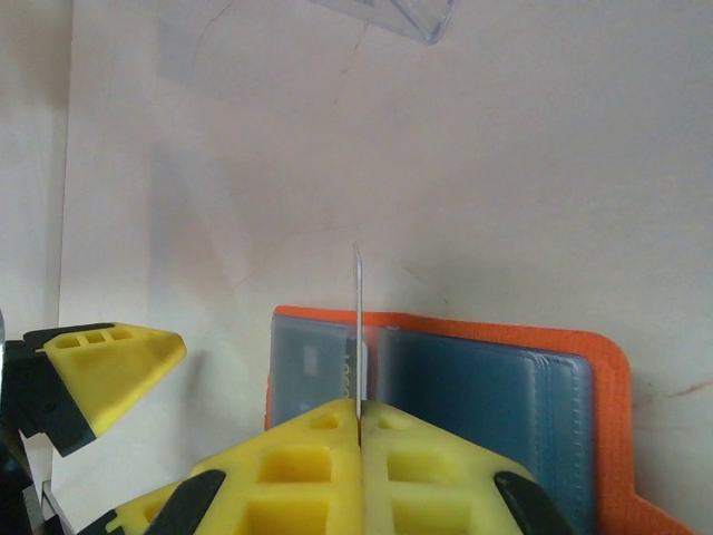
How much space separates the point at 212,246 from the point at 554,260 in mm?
193

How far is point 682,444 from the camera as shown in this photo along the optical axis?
3.54 inches

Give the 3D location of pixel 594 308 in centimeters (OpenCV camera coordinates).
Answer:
(5.7, 1.0, 10.4)

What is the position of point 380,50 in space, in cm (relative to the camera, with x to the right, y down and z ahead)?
(1.0, -7.9, 15.9)

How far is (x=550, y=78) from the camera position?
11.4 cm

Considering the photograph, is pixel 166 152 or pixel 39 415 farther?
pixel 166 152

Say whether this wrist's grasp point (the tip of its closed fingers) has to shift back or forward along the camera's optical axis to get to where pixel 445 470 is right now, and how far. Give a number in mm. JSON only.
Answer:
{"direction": "back", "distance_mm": 23}

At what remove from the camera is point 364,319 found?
156 millimetres

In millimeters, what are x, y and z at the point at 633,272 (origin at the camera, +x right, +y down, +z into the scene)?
(63, 1, 98)

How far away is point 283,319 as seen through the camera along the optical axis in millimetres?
190

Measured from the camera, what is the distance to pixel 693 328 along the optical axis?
0.090 metres

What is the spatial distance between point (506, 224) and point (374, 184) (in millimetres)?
54

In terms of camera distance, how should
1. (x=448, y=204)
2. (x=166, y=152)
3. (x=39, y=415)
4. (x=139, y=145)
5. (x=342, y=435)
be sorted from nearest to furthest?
(x=342, y=435) < (x=448, y=204) < (x=39, y=415) < (x=166, y=152) < (x=139, y=145)

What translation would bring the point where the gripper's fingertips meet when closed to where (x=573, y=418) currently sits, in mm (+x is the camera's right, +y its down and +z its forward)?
(49, 1, 7)

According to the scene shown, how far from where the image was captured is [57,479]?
1.711 ft

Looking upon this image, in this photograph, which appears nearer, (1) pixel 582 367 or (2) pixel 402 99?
(1) pixel 582 367

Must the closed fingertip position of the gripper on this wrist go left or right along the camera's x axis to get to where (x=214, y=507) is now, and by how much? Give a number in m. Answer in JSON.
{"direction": "left", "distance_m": 0.019}

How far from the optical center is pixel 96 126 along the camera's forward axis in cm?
46.7

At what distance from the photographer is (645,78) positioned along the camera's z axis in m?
0.098

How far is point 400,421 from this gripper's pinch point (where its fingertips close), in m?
0.015

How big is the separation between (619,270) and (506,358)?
34 mm

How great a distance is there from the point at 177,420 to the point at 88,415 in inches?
2.61

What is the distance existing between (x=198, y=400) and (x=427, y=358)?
6.80 inches

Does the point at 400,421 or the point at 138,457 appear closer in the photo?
the point at 400,421

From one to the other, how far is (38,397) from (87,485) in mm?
294

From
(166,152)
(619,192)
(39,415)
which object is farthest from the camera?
(166,152)

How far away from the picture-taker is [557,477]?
0.101 m
